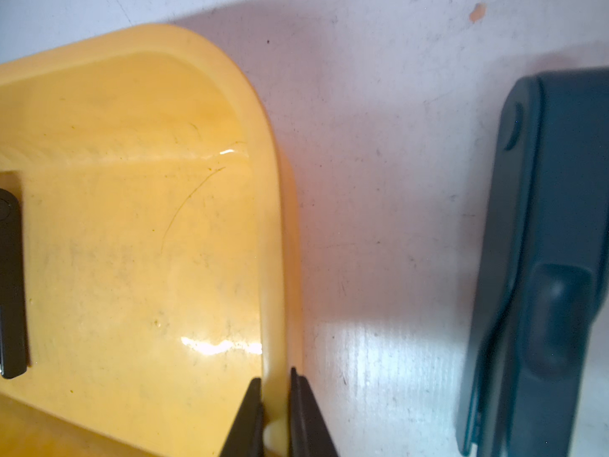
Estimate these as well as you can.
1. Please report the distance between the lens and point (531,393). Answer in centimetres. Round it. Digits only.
10
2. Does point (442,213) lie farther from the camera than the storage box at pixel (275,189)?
yes
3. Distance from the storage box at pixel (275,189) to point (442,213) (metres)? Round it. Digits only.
0.09
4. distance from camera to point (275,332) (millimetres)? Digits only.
79
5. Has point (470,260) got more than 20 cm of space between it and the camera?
no
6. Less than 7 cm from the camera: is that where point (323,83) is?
no
